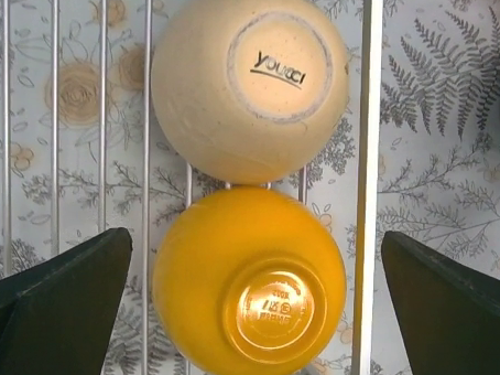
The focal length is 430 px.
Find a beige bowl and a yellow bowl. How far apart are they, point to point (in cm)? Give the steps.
Beige bowl: pixel (248, 79), depth ≈ 18.7 cm
Yellow bowl: pixel (248, 285), depth ≈ 19.6 cm
Gap across the image ≈ 9.1 cm
Depth gap = 19.6 − 18.7 = 0.9 cm
Distance = √(gap across the image² + depth gap²) = √(9.1² + 0.9²) = 9.1 cm
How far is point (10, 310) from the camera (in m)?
0.081
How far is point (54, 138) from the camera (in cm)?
25.9
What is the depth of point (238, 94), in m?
0.186
